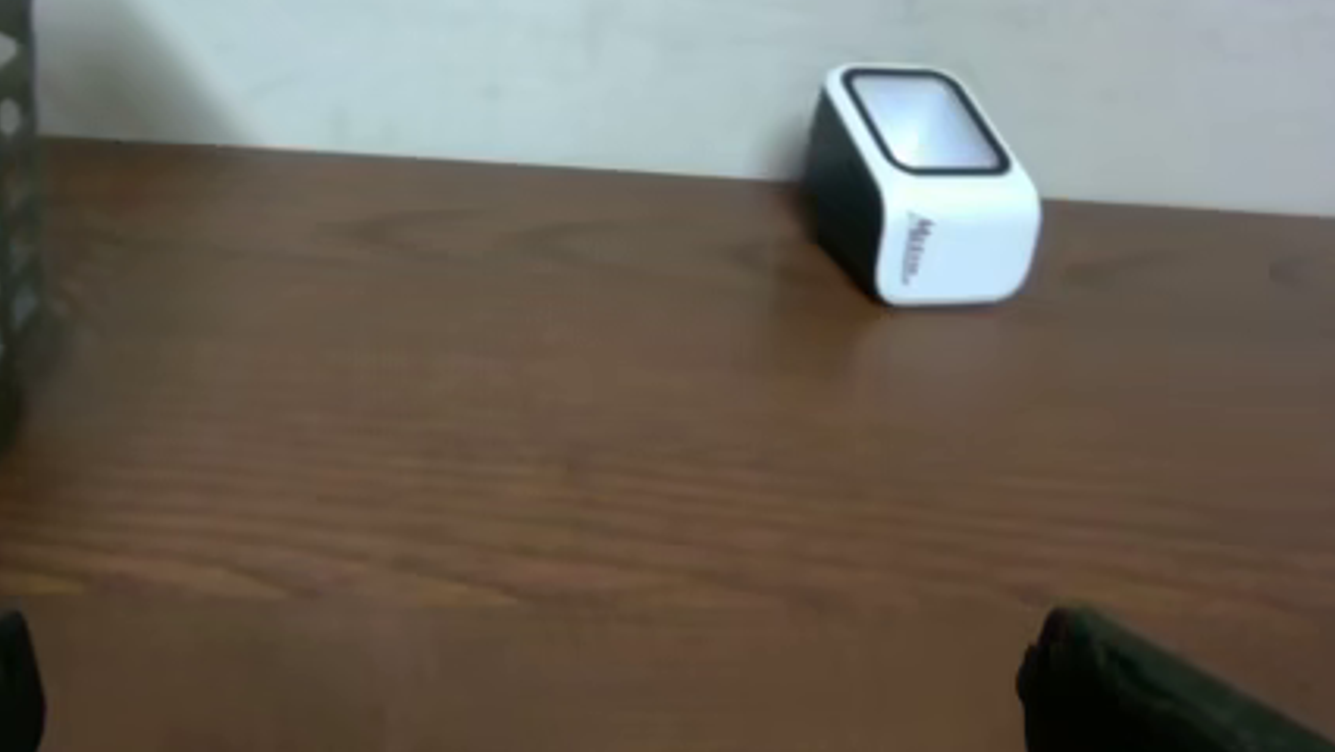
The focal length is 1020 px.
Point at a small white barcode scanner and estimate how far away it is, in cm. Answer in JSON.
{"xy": [916, 183], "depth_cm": 48.2}
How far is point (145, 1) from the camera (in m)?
0.56
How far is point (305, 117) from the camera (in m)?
0.60
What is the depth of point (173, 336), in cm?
43.3
